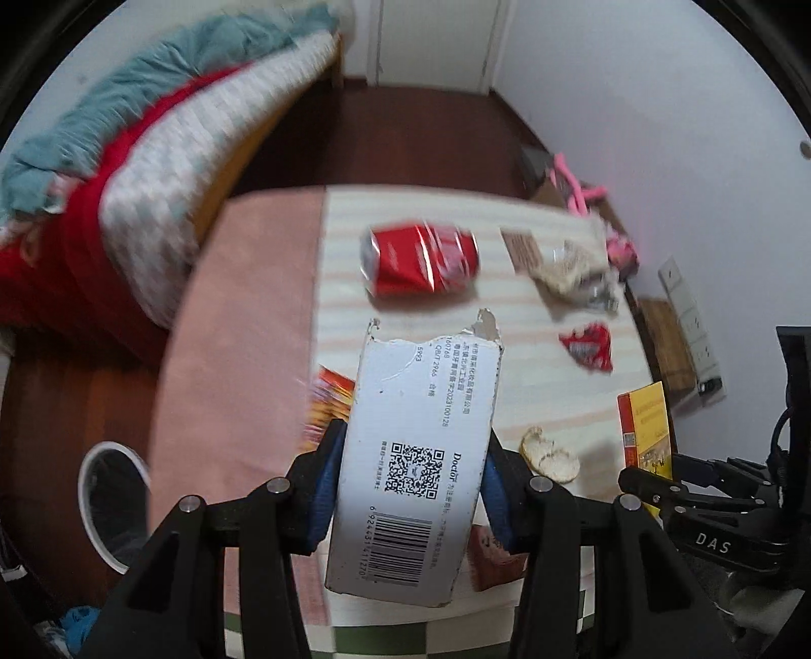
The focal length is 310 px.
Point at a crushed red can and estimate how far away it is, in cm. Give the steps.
Location: (421, 261)
Endpoints: (362, 264), (478, 253)
Apparent size = √((478 − 362)² + (264 − 253)²) = 117 px
Actual size ≈ 10.9 cm
Distance from the camera = focal length × actual size / apparent size = 310 × 10.9 / 117 = 28.9 cm
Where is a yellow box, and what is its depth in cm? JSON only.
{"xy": [647, 431], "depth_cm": 18.0}
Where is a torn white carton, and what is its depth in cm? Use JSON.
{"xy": [426, 406], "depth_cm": 9.5}
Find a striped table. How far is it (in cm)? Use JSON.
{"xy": [532, 386], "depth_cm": 28.3}
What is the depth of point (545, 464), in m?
0.244
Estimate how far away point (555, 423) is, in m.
0.267
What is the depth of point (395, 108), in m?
1.432
